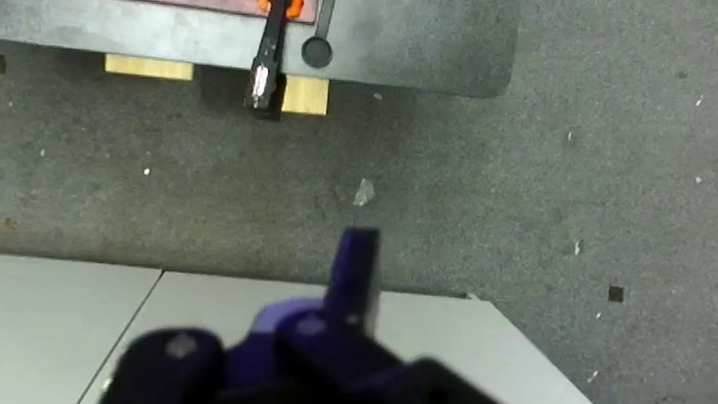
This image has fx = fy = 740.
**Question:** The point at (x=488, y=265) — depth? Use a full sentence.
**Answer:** The camera's distance to the point at (x=488, y=265) comes out to 1.42 m.

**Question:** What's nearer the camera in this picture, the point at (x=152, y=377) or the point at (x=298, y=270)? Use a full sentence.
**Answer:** Between the point at (x=152, y=377) and the point at (x=298, y=270), the lens is nearest to the point at (x=152, y=377).

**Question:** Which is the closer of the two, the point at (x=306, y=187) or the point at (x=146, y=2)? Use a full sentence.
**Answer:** Looking at the point at (x=306, y=187) and the point at (x=146, y=2), what sits nearer the lens is the point at (x=146, y=2).

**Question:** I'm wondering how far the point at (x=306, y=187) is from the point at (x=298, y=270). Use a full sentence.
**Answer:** Taking depth into account, the point at (x=298, y=270) and the point at (x=306, y=187) are 0.15 m apart.

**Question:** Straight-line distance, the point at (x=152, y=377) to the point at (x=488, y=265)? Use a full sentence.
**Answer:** The direct distance between the point at (x=152, y=377) and the point at (x=488, y=265) works out to 1.35 m.

